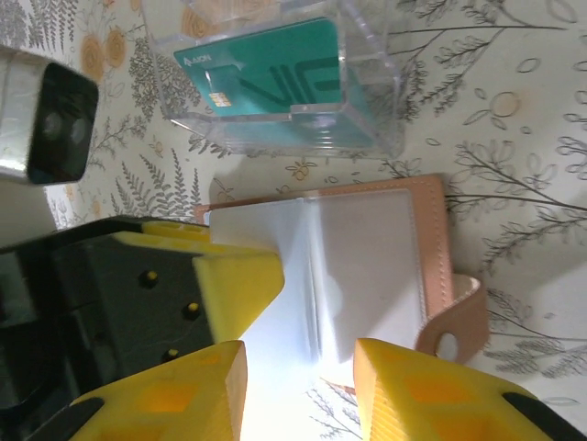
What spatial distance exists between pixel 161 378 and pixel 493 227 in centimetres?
12.6

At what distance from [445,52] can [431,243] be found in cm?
7.4

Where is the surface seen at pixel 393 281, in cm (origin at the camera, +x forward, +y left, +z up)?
(15.6, -4.3, -2.7)

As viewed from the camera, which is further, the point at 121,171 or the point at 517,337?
the point at 121,171

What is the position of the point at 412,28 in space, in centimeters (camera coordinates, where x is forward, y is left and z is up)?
(14.3, -4.7, 7.7)

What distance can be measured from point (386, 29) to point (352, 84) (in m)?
0.050

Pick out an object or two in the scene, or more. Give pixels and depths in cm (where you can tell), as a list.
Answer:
- teal card [275, 78]: 14.6 cm
- clear box [390, 110]

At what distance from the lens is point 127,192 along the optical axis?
0.982 ft

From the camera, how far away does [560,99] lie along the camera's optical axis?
118 mm

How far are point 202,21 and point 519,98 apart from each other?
0.586 ft

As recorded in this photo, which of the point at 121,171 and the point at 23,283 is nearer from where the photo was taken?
the point at 23,283

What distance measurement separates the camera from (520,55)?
0.404 ft

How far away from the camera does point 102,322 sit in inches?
4.62

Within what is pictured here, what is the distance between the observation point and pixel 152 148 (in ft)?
0.873

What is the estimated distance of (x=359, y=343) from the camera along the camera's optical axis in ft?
0.286

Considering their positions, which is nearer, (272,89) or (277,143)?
(272,89)

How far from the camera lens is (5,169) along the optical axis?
116 millimetres

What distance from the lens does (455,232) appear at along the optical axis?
146 millimetres
